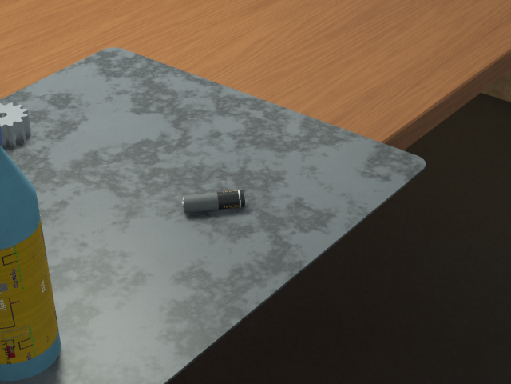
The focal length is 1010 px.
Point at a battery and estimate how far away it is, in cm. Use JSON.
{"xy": [213, 201], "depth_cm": 82.2}
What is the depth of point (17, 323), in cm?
64.5
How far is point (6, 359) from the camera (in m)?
0.658
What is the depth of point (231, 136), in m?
0.930
